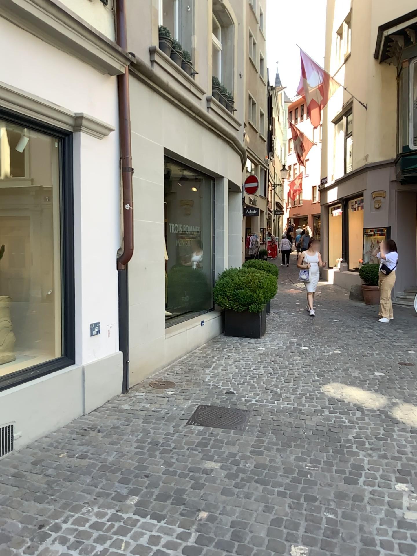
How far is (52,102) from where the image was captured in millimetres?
3623

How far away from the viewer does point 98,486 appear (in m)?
2.93

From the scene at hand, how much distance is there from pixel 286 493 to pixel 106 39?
3.96 m

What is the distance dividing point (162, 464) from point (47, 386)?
1.16 m

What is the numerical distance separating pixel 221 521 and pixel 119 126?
3.63m

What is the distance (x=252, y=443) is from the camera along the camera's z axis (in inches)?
142

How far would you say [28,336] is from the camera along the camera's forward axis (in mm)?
4668

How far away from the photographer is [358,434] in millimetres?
3826

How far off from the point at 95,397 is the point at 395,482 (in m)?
2.63

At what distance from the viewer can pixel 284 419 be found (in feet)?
13.5

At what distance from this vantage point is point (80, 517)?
8.59ft

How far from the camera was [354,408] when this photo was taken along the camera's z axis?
4.41m

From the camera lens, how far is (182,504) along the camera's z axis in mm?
2768

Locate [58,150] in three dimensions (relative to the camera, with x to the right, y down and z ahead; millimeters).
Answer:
(-1339, -1124, 4105)

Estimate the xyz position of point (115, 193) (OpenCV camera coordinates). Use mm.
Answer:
(-947, -835, 4645)

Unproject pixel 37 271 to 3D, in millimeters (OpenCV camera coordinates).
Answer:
(-1714, -48, 4594)

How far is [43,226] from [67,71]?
149cm

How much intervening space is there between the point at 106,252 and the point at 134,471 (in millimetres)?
2147
